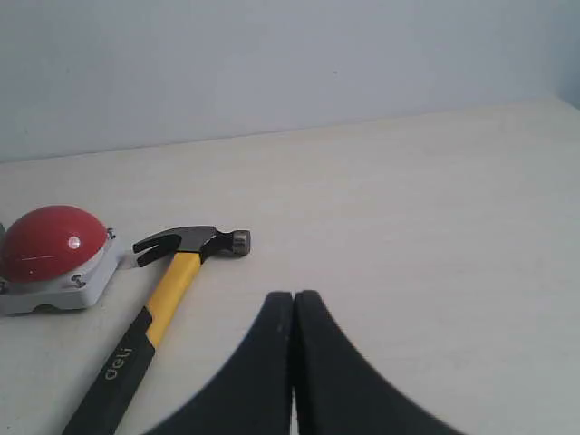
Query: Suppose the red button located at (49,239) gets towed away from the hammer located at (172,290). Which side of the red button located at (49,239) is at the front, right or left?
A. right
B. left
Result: B. left
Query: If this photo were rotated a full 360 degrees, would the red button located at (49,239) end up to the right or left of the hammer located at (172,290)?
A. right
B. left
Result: B. left
